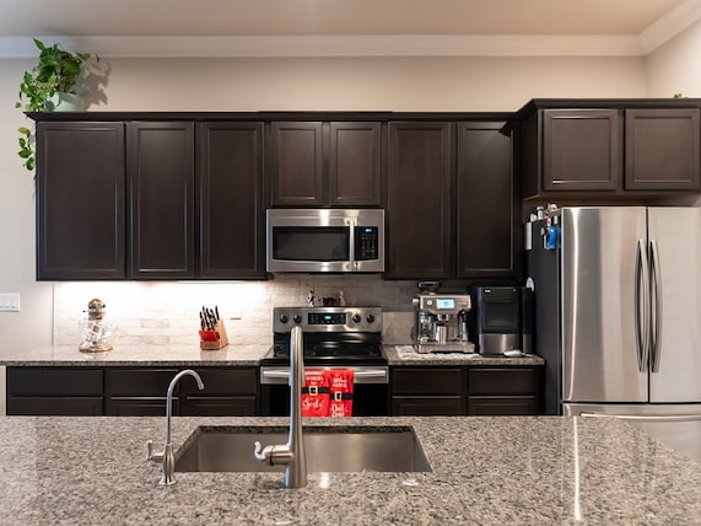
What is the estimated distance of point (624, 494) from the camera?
1.21m

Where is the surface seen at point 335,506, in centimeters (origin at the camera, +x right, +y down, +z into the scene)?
(-3, 52, 115)

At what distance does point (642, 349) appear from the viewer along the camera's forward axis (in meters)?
2.89

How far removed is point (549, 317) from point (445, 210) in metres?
0.92

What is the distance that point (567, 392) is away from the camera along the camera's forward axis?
116 inches

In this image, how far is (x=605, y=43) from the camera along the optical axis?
3.79 meters

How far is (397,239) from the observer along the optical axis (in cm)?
351

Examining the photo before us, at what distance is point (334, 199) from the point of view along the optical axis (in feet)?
11.4

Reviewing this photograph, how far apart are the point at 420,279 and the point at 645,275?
129cm

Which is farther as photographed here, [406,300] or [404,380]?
[406,300]

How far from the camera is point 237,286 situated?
12.4 feet

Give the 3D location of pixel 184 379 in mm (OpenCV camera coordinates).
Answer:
(-961, 672, 3123)

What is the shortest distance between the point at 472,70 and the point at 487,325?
1.81 m

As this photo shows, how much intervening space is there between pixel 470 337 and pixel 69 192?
276cm

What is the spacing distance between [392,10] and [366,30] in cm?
35

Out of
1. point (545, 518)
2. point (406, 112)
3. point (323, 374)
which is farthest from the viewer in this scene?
point (406, 112)

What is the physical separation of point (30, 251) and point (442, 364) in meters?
2.93

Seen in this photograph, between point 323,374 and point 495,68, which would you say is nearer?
point 323,374

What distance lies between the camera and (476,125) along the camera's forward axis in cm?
351

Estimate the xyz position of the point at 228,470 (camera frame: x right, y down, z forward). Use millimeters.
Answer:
(-380, 647, 1687)

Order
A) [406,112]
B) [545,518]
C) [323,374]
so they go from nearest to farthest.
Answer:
1. [545,518]
2. [323,374]
3. [406,112]

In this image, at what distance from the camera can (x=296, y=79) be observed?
12.6 feet
